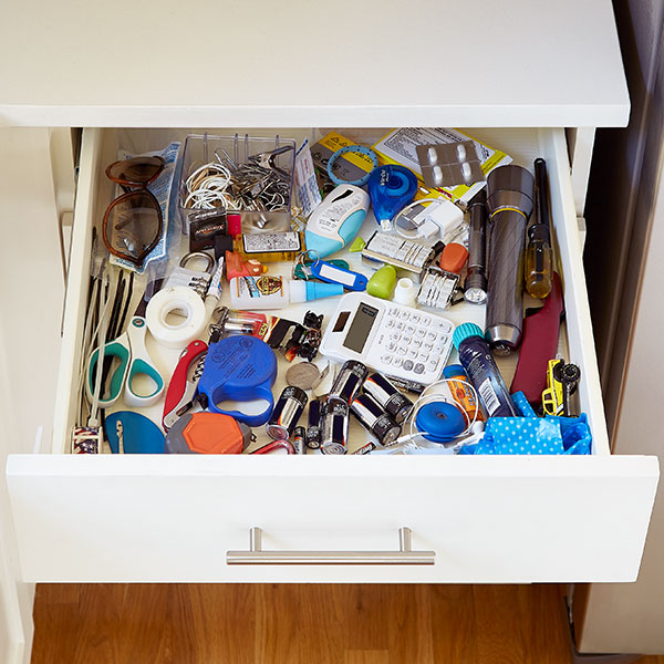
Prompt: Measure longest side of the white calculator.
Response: I'd guess 0.13 metres.

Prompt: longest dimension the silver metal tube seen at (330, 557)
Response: 0.19 metres.

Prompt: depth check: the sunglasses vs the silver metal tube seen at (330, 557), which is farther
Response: The sunglasses is farther.

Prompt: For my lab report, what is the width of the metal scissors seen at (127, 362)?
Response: Around 0.08 metres, I'd say.

